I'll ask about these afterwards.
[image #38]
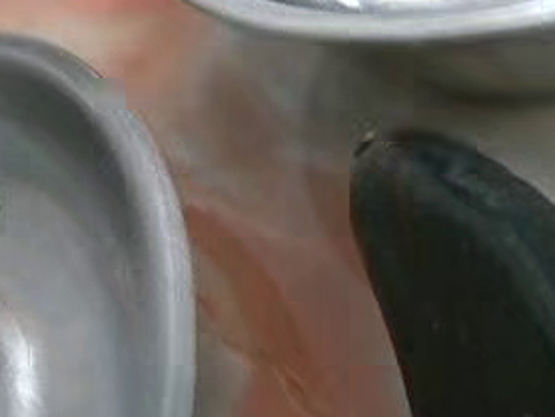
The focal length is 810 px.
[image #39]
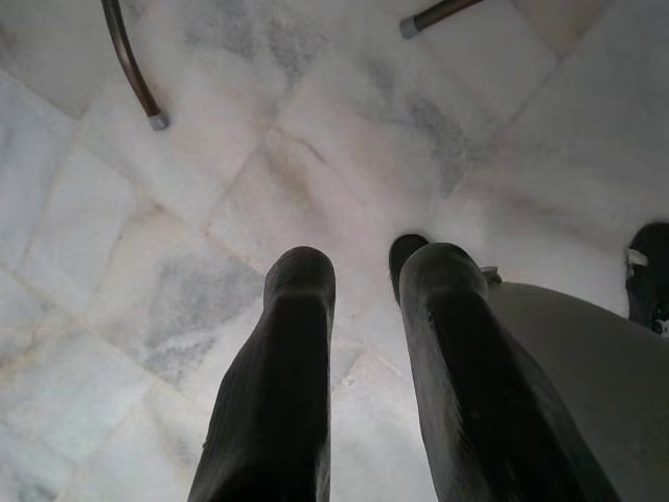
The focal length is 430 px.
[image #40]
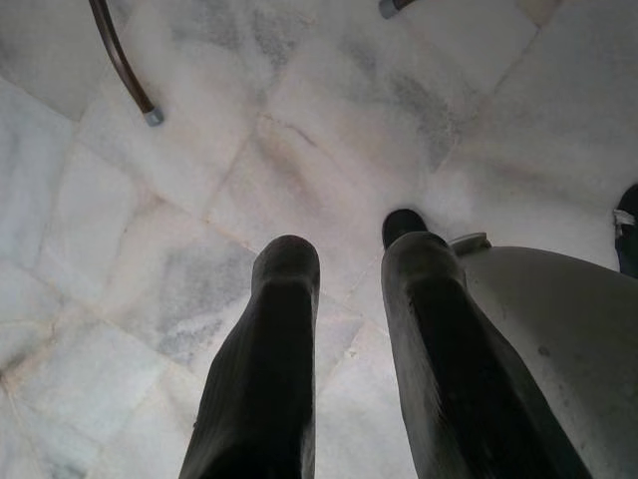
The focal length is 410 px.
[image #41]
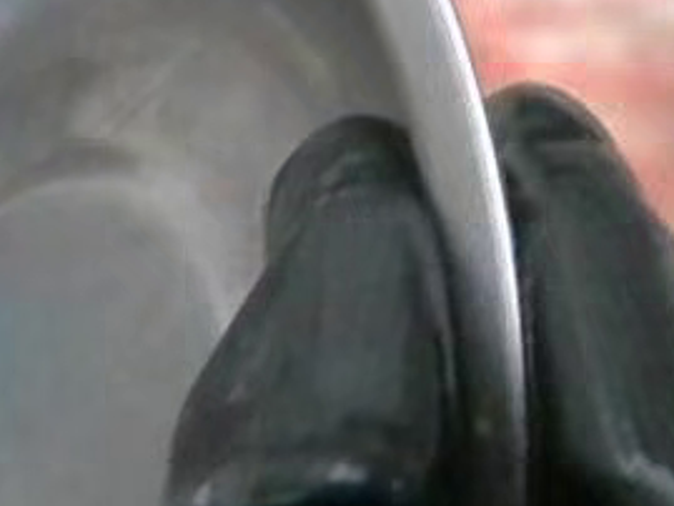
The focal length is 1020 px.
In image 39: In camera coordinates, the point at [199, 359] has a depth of 63.9 cm.
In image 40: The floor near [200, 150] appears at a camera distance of 61.1 cm.
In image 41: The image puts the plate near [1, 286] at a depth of 16.6 cm.
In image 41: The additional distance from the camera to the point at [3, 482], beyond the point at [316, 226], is 8.3 cm.
